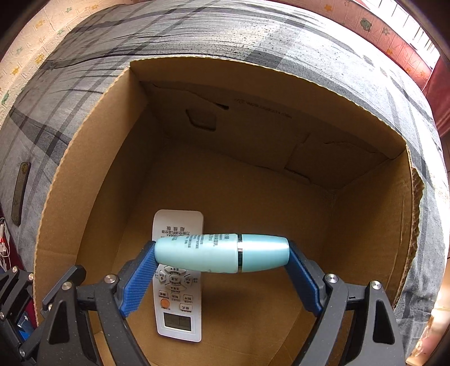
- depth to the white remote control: 13.3 cm.
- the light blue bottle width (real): 2.5 cm.
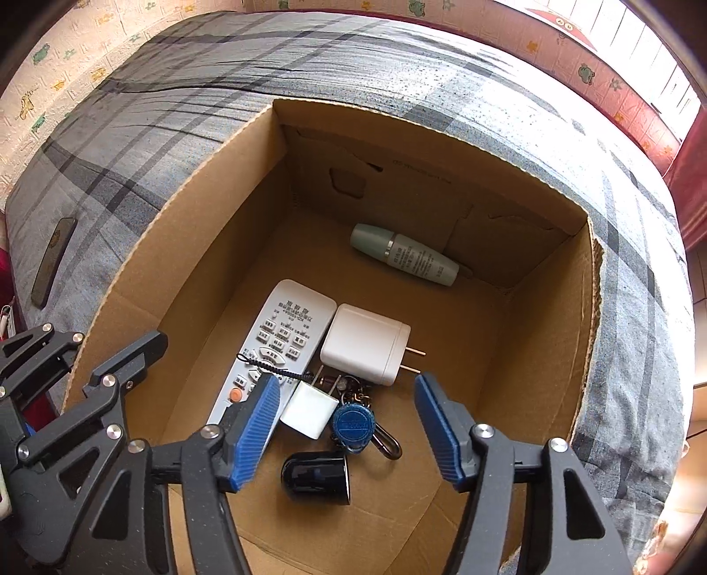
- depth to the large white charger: 16.9 cm.
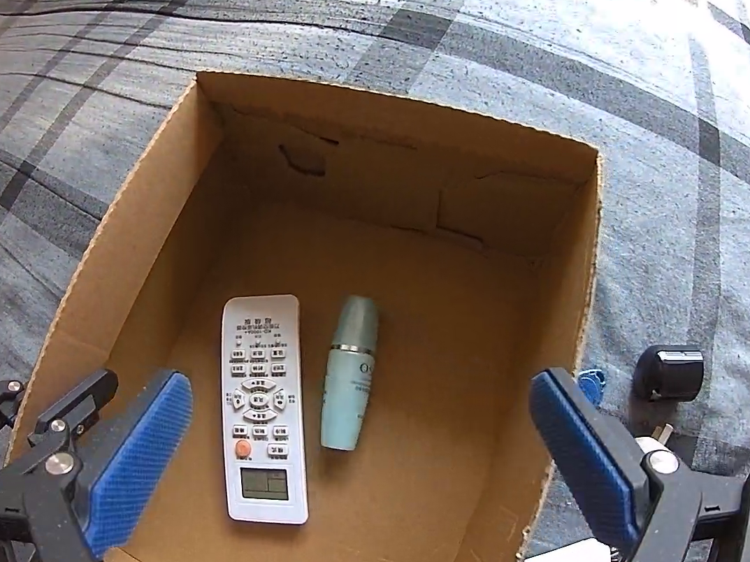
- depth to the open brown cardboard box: 17.0 cm.
